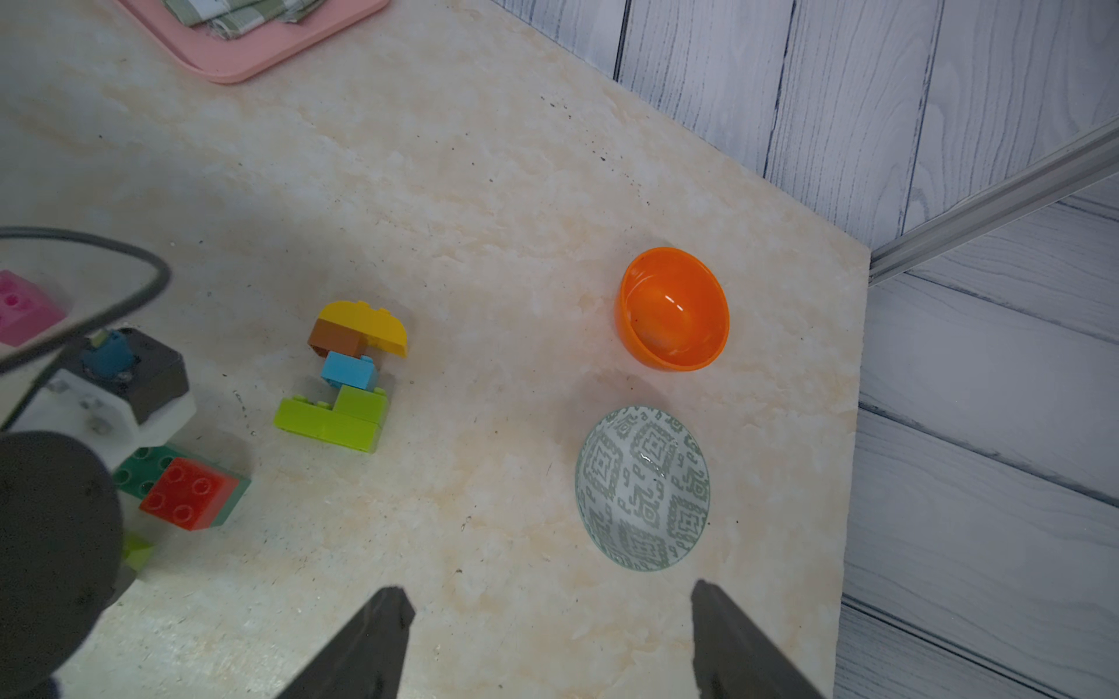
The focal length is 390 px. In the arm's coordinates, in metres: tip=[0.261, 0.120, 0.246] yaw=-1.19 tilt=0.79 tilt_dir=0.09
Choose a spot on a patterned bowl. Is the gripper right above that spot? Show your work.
Patterned bowl: pixel (642, 487)
Where the gripper would land: (471, 524)
Error right in the image ≈ 0.142 m
Error up in the image ≈ 0.027 m
Image right, in the arm's axes = (cos(yaw), sin(yaw)) = (cos(-1.19), sin(-1.19)) = (0.372, -0.928)
Image up, in the arm's axes = (-sin(yaw), cos(yaw)) = (0.928, 0.372)
Move = error right × image right + error up × image up = 0.142 × (0.372, -0.928) + 0.027 × (0.928, 0.372) = (0.078, -0.122) m
Goal = tip + move = (0.261, 0.120) + (0.078, -0.122) = (0.339, -0.002) m
Distance to move = √(0.078² + (-0.122)²) = 0.145 m
Lined up (within 0.02 m)? 0.145 ≥ 0.02, so no
